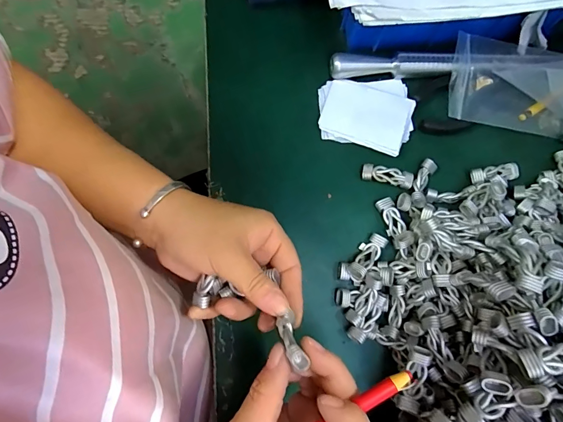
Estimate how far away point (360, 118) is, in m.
0.317
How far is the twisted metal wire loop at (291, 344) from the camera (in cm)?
21.7
